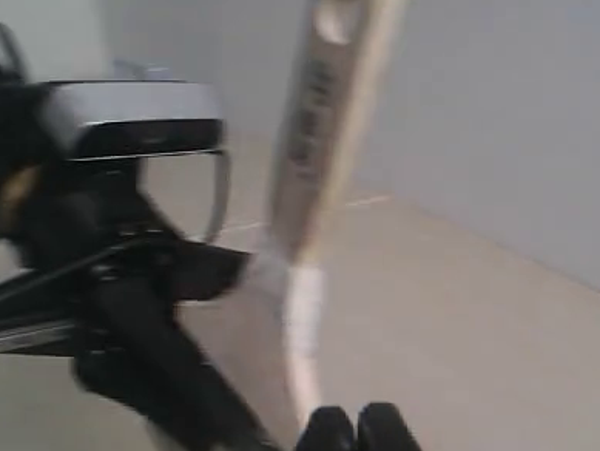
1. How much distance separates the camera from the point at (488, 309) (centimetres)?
70.9 centimetres
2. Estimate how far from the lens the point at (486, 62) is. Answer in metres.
0.808 metres
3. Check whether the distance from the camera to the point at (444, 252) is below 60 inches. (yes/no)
yes
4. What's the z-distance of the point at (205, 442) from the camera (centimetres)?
32.5 centimetres
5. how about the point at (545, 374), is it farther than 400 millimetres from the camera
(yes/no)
yes
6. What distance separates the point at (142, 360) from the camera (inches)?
13.4 inches
